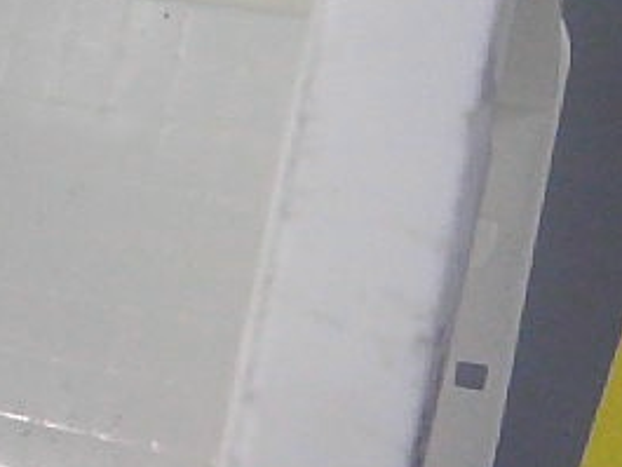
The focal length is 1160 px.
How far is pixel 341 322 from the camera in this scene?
88 millimetres

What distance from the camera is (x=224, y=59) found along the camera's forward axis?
13.84 inches

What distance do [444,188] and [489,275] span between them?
16.1 centimetres

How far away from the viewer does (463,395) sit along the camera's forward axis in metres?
0.238

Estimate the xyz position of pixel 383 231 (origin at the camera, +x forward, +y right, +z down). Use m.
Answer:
(0.089, 0.006, 0.000)

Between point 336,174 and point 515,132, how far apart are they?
0.165 meters

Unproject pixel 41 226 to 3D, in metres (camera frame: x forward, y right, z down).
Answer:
(0.360, -0.084, -0.002)

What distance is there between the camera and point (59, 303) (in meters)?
0.353

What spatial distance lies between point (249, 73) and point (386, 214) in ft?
0.870

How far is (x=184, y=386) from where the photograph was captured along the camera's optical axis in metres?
0.338

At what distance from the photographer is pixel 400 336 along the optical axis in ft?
0.287

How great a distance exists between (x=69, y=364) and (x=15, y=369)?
1.8 centimetres

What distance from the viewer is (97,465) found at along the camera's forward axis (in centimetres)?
33.9

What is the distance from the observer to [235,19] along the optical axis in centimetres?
35.1

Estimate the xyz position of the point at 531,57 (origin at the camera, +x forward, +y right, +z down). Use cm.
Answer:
(24.3, 4.5, -3.6)

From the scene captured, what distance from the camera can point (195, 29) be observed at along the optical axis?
0.354 metres

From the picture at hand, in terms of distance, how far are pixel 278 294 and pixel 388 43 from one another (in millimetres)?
22
